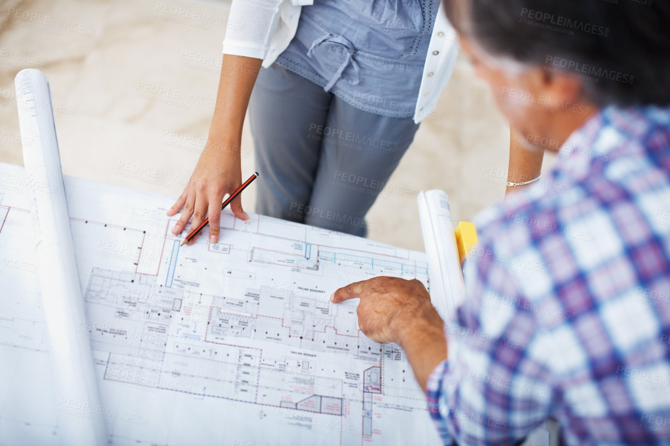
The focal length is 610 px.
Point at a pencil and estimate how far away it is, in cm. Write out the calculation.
Position in the image: (222, 206)
Endpoints: (180, 245), (257, 172)
Size in pixels = sqrt((257 - 180)^2 + (245 - 172)^2) = 106 px
True size: about 16.1 cm
Depth = focal length * true size / size in pixels = 610 * 16.1 / 106 = 92.7 cm
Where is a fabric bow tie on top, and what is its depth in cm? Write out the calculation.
Position in the image: (344, 63)
Endpoints: (325, 34), (352, 84)
Size in pixels = sqrt((352 - 325)^2 + (84 - 34)^2) = 57 px
True size: about 9.7 cm
Depth = focal length * true size / size in pixels = 610 * 9.7 / 57 = 103.8 cm
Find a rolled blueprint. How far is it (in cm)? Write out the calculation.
Position in the image: (57, 265)
Endpoints: (27, 70), (84, 442)
Size in pixels = sqrt((84 - 27)^2 + (442 - 70)^2) = 376 px
True size: about 51.6 cm
Depth = focal length * true size / size in pixels = 610 * 51.6 / 376 = 83.7 cm
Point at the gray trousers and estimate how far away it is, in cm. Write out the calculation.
Position in the image: (320, 153)
Endpoints: (252, 93), (375, 223)
Size in pixels = sqrt((375 - 252)^2 + (223 - 93)^2) = 179 px
True size: about 36.8 cm
Depth = focal length * true size / size in pixels = 610 * 36.8 / 179 = 125.4 cm
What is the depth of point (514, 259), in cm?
57.9
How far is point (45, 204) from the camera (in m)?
0.88
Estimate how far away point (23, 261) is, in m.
0.87
